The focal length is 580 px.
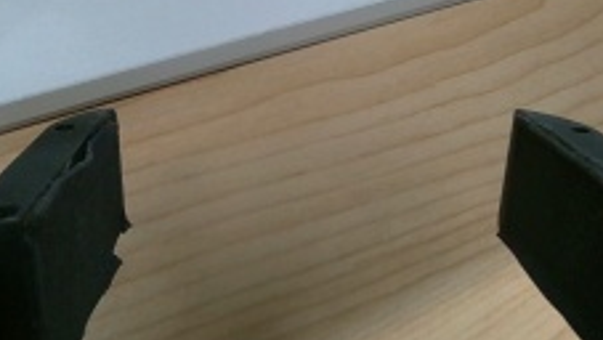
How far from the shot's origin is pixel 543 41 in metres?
0.215

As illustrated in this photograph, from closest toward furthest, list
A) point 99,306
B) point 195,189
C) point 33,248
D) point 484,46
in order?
1. point 33,248
2. point 99,306
3. point 195,189
4. point 484,46

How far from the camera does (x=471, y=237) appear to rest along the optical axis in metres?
0.167

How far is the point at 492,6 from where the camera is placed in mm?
220

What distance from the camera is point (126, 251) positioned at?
0.476ft

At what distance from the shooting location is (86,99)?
157mm

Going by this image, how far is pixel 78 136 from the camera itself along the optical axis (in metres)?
0.084

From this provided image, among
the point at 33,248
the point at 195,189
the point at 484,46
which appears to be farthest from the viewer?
the point at 484,46

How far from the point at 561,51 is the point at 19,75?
0.183 metres

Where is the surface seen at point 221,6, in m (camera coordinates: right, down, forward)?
(-0.025, -0.050, 0.173)

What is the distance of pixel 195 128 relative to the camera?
0.549 ft

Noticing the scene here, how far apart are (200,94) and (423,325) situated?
90 mm

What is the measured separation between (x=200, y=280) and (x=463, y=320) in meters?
0.067

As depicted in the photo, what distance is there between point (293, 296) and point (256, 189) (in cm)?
3.1

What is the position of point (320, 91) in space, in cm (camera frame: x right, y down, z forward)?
(0.6, -2.5, 18.3)

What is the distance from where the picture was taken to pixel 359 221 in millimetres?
162

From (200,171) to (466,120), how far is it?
0.284ft

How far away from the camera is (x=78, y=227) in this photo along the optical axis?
7.8 cm

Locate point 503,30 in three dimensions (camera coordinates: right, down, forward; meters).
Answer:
(0.074, -0.051, 0.214)

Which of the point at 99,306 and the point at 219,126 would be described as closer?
the point at 99,306

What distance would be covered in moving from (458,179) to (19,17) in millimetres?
137

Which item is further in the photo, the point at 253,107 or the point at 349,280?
the point at 253,107

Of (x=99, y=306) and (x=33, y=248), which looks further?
(x=99, y=306)
